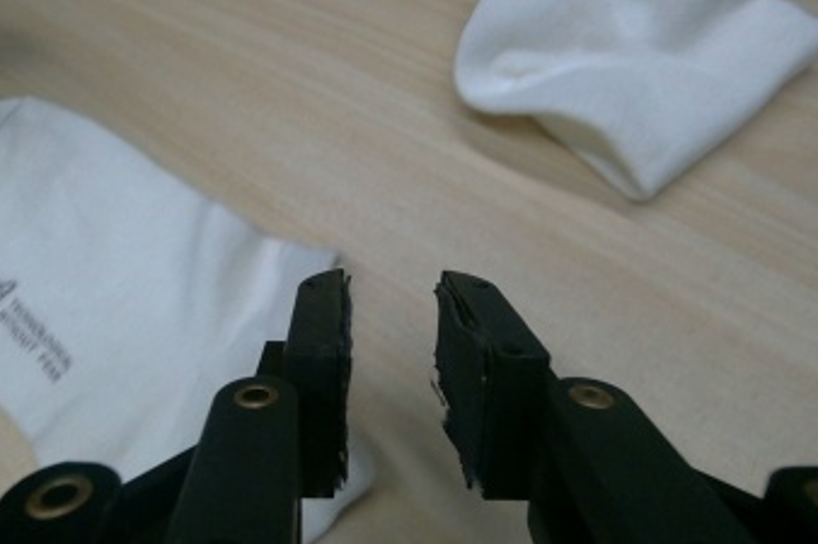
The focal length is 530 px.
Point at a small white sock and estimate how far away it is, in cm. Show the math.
Position in the image: (93, 286)
Edge pixels: (5, 406), (142, 156)
Span in the image = sqrt((142 - 5)^2 + (406 - 156)^2) = 285 px
Physical span ≈ 8.5 cm
Distance from the camera = focal length * physical span / span in the image = 530 * 8.5 / 285 = 15.8 cm
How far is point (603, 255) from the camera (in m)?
0.142
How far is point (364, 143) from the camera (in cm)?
16.9
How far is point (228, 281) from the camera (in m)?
0.145
